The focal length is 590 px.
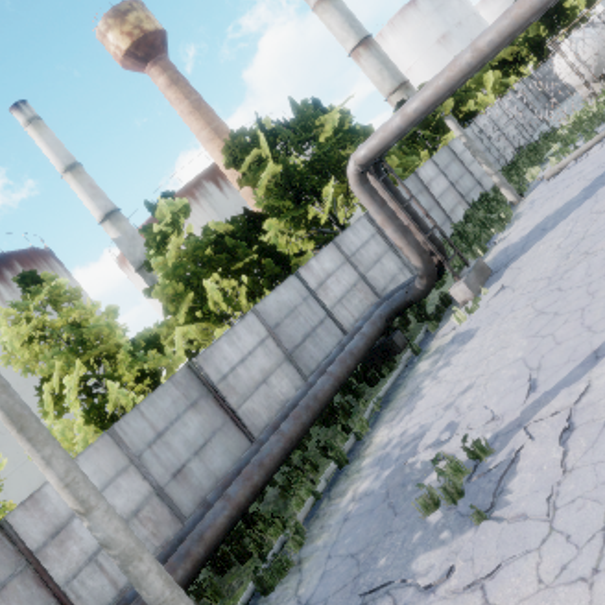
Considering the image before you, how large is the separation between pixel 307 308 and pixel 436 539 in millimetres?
12665

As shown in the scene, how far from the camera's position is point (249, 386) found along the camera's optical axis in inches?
677

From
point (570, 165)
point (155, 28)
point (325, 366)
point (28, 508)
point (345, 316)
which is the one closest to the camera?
point (28, 508)

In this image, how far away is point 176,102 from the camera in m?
73.0

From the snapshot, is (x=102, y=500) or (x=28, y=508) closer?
(x=102, y=500)

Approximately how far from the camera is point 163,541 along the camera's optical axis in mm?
14017

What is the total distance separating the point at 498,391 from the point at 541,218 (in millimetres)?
10631

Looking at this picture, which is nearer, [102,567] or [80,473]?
[80,473]

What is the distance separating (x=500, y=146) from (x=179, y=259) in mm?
22817

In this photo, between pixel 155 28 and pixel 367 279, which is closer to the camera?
pixel 367 279

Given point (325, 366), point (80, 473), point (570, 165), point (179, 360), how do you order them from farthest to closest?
point (570, 165) → point (179, 360) → point (325, 366) → point (80, 473)

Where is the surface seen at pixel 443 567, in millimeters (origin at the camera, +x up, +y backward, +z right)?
(-3123, -7387, 1706)

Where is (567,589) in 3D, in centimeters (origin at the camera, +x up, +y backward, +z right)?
(-265, -577, 249)

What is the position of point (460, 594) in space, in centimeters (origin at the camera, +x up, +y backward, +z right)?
(-317, -681, 175)

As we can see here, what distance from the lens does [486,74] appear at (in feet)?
161

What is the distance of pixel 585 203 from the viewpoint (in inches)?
657

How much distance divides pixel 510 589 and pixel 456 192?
2720cm

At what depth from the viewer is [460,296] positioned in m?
16.7

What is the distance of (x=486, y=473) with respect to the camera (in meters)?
8.40

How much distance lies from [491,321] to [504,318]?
1.55ft

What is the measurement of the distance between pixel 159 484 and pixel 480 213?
70.2 ft

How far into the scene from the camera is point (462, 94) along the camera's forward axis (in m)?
44.2

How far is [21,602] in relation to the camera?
11.8m
